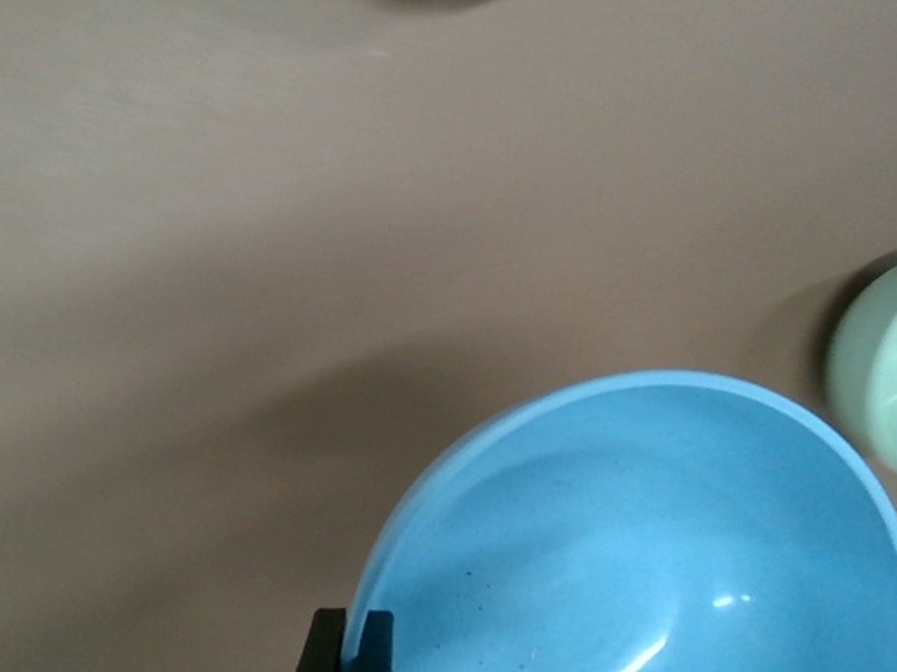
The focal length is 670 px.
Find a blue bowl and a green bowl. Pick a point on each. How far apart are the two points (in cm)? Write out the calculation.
Blue bowl: pixel (655, 558), depth ≈ 16.9 cm
Green bowl: pixel (866, 407), depth ≈ 36.0 cm
Offset across the image ≈ 19.3 cm
Depth offset = 36.0 - 16.9 = 19.1 cm
Distance = √(offset across the image² + depth offset²) = √(19.3² + 19.1²) = 27.2 cm
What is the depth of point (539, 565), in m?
0.171
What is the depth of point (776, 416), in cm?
13.6
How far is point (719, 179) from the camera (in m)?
0.357
